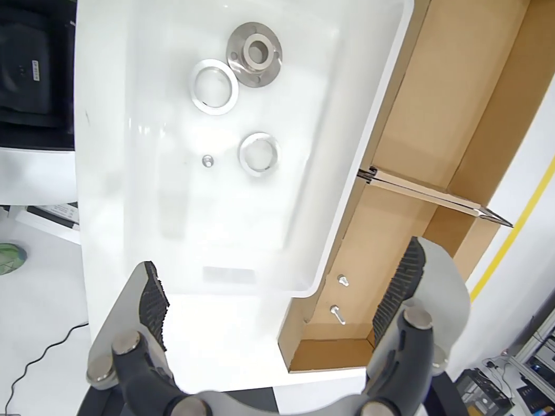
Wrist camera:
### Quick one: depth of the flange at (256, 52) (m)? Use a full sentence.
The camera is separated from the flange at (256, 52) by 0.24 metres.

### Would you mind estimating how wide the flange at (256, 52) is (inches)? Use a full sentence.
A gripper closing on the flange at (256, 52) needs an opening of about 2 inches.

